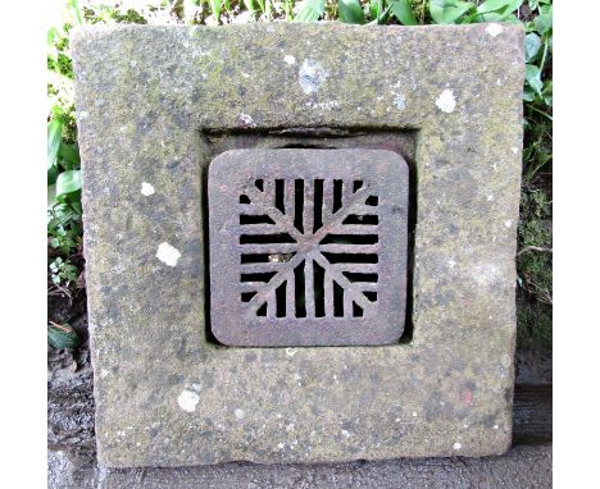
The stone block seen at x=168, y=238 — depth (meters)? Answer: Maybe 0.724 m.
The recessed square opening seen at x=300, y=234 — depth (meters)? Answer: Maybe 0.730 m.
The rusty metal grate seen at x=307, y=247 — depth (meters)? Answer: Maybe 0.732 m.
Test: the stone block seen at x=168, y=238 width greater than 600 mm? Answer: no
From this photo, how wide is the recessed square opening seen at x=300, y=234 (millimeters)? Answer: Looks like 220 mm.
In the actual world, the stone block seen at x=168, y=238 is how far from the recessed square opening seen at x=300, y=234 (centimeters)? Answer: Looks like 13.2 cm.
